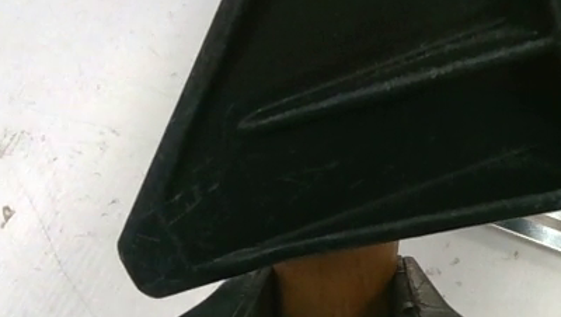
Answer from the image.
Q1. Please tell me the depth of point x=164, y=262 as seen from the camera.
(a) 11 cm
(b) 7 cm
(c) 4 cm
A1. a

Q2. What's the depth of point x=111, y=227 in this frame?
(a) 8 cm
(b) 32 cm
(c) 13 cm
(d) 20 cm
A2. b

Q3. What's the distance to point x=502, y=241 from the camera position?
(a) 21 cm
(b) 44 cm
(c) 30 cm
(d) 14 cm
A3. c

Q4. More than 47 cm between the camera and point x=21, y=136?
(a) No
(b) Yes
A4. a

